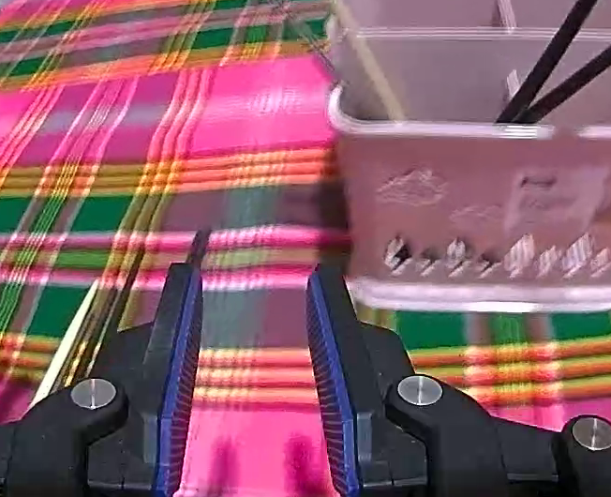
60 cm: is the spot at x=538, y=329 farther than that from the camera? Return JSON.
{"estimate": false}
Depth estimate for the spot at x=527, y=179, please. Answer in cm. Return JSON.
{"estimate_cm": 21.3}
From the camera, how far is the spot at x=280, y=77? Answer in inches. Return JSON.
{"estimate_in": 16.6}
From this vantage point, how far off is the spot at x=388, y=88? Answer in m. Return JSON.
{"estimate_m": 0.239}
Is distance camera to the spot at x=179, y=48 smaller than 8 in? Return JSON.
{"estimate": false}
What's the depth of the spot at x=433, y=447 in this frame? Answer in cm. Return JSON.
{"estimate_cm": 7.7}
